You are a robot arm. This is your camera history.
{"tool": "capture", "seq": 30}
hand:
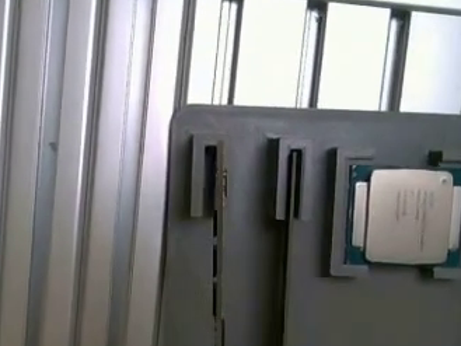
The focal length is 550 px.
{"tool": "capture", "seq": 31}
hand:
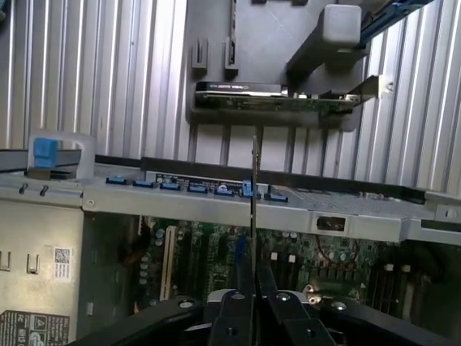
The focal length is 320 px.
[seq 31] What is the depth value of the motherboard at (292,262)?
14.7 inches
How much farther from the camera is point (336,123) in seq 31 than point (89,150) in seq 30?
5.1 inches
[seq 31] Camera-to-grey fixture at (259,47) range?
14.7 inches
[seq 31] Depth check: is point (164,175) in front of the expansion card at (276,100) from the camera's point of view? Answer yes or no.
No
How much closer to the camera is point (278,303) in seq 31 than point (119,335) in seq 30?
6.1 inches
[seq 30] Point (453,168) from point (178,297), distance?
5.4 inches
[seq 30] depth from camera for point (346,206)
10.0 inches
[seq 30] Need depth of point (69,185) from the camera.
10.0 inches
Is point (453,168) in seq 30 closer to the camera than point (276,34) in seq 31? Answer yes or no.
Yes
